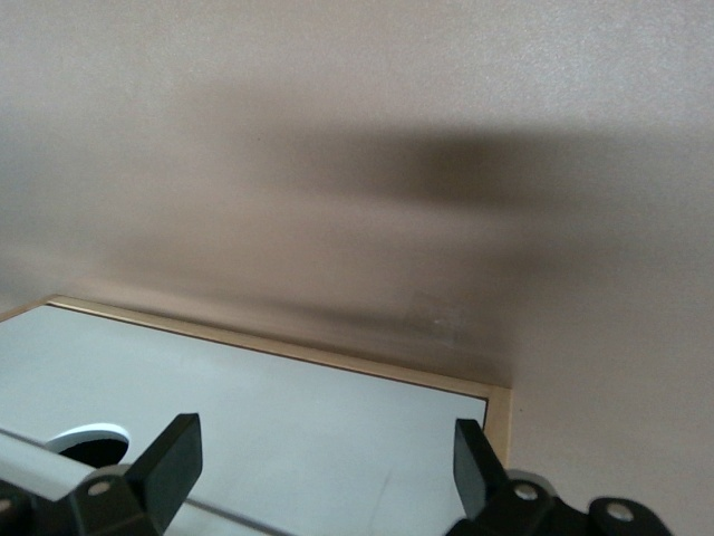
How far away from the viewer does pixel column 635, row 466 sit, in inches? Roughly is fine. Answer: Pixel column 635, row 466 sits about 8 in away.
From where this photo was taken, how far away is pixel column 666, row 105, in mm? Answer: Close to 160 mm.
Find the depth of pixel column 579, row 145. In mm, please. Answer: 175 mm, roughly.
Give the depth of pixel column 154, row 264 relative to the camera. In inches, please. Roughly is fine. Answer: I'd say 11 in.
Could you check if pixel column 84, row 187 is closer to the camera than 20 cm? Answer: no
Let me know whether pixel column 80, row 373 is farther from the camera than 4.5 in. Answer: yes
